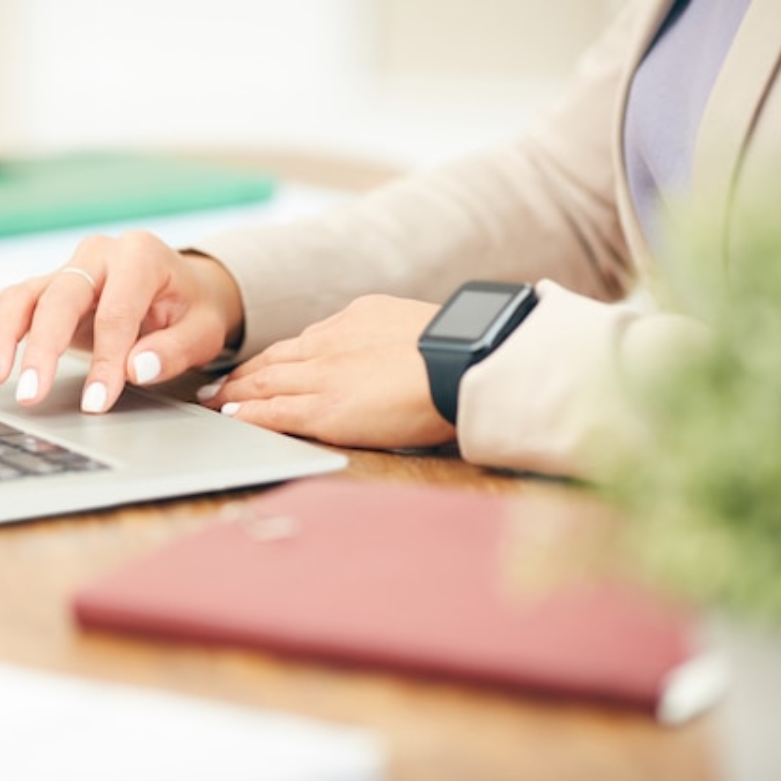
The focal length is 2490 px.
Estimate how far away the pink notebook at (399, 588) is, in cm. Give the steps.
Edge pixels: (80, 588), (718, 694)
Physical size: about 24.3 cm
Size in pixels = sqrt((718 - 80)^2 + (694 - 588)^2) = 647 px
Distance = focal length * physical size / size in pixels = 2490 * 24.3 / 647 = 93.5 cm
